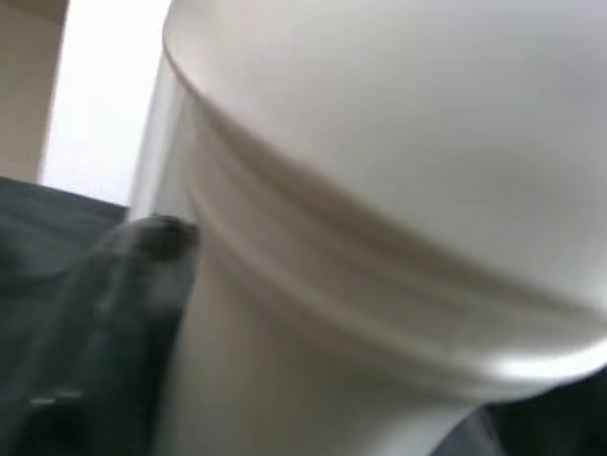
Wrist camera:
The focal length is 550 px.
Camera distance of pixel (205, 333) in centimeters? Answer in a sentence. The camera is 6 centimetres from pixel (205, 333).
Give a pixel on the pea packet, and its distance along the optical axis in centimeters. I don't see any pea packet in this image.
Guess how far the thick white leg at (371, 149) is from the lens. Use centimeters. Tell me briefly. Depth: 5 centimetres.
